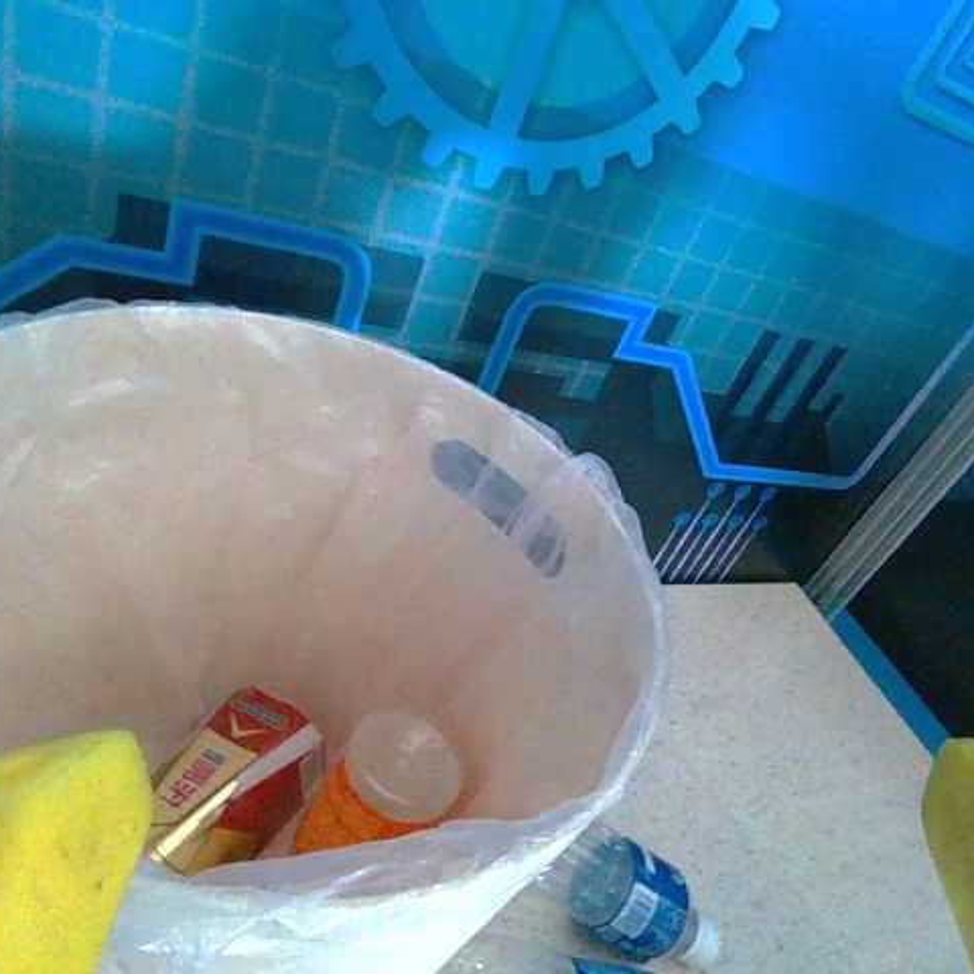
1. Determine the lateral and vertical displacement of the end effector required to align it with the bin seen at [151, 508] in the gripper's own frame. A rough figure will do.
Left 18 centimetres / down 11 centimetres
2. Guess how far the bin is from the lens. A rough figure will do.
37 centimetres
